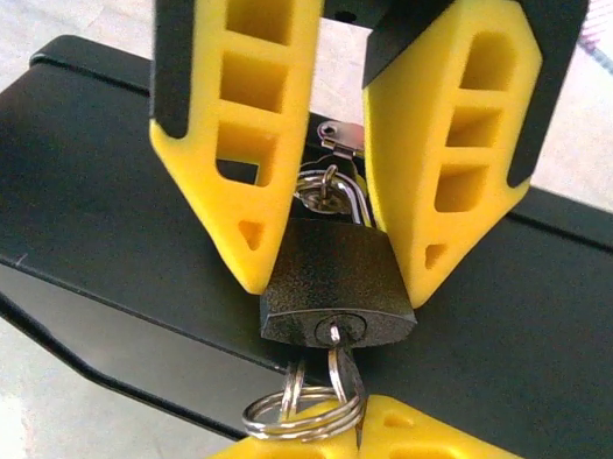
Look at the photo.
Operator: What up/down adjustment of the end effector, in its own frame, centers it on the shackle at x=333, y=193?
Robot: up by 3.1 cm
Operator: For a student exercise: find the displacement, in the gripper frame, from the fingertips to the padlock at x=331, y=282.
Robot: left by 0.5 cm; up by 2.6 cm; forward by 1.2 cm
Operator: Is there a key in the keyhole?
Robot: Yes, there is.
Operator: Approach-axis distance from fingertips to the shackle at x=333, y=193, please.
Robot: 5.2 cm
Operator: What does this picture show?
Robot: Yellow gripper fingers are around a dark padlock on a black box, with a key and metal rings at the lock's keyhole.
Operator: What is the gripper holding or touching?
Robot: A dark padlock.
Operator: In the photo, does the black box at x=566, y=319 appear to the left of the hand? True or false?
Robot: false
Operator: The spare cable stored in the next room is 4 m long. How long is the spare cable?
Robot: 4 m.
